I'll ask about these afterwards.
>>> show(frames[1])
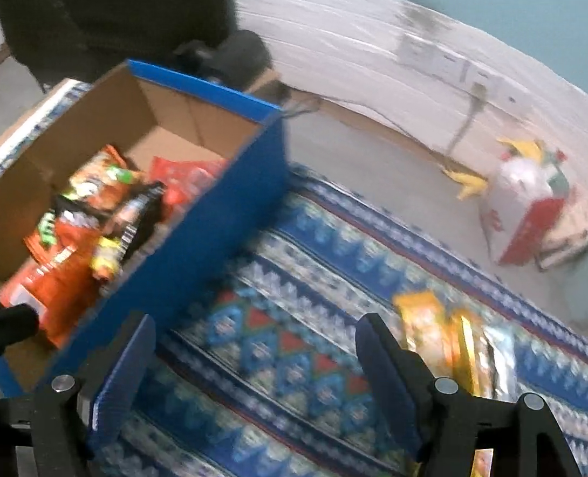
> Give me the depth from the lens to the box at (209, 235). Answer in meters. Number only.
0.248
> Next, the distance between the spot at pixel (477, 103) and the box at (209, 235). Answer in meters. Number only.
0.737
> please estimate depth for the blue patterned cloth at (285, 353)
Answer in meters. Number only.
0.274
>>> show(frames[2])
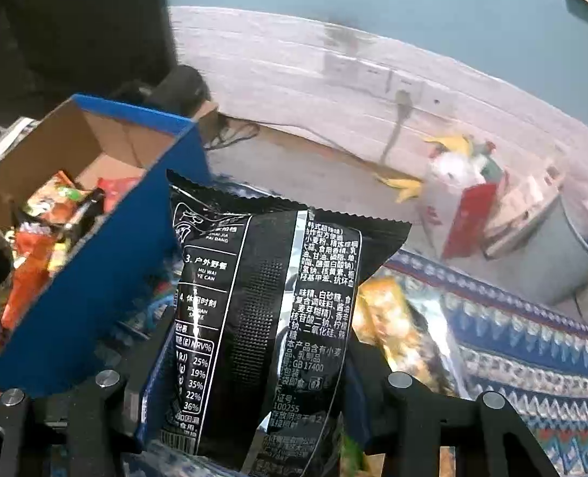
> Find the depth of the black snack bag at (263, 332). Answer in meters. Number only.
0.091
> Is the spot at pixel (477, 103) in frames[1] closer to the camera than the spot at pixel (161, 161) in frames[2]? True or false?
false
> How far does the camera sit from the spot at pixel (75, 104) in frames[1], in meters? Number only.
0.288
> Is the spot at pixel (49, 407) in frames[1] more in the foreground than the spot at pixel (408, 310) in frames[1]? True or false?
true
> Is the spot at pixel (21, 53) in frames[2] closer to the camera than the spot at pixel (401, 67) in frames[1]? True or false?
true
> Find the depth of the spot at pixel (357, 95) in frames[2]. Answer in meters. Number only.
0.808
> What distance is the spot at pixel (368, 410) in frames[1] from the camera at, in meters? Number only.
0.260
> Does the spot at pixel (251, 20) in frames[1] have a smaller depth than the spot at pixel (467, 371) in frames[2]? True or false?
false
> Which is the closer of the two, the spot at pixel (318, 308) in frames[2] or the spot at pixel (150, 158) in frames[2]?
spot at pixel (318, 308) in frames[2]
